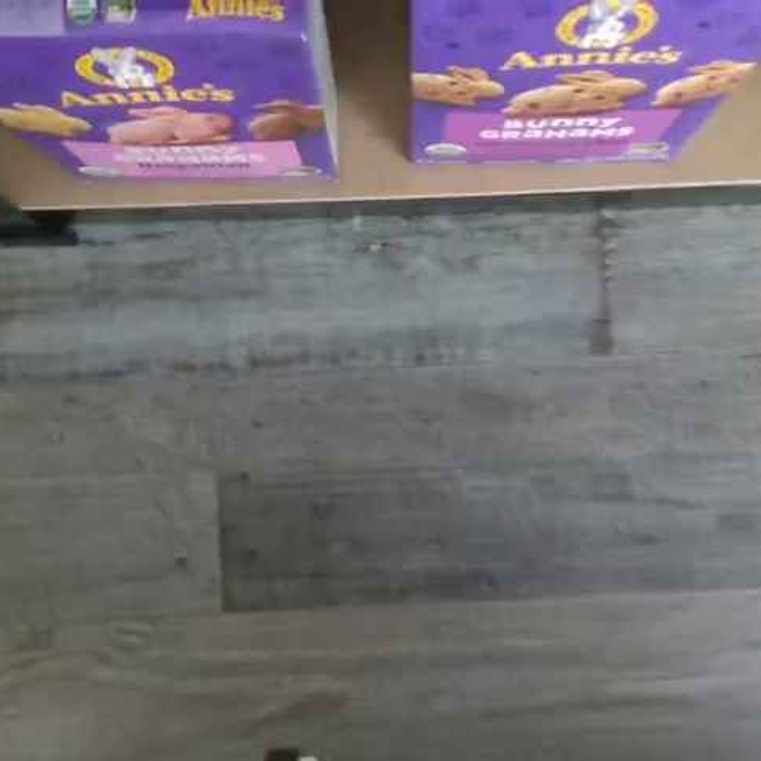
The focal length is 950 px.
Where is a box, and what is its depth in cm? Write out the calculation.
Position in the image: (520, 80)
Edges: (413, 81), (741, 81)
Apparent size = 741 − 413 = 328 px
Physical size ≈ 13.6 cm
Distance from the camera = focal length × physical size ÷ apparent size = 950 × 13.6 ÷ 328 = 39.4 cm
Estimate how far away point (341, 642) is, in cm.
56.7
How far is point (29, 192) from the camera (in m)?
0.517
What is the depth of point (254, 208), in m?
0.587
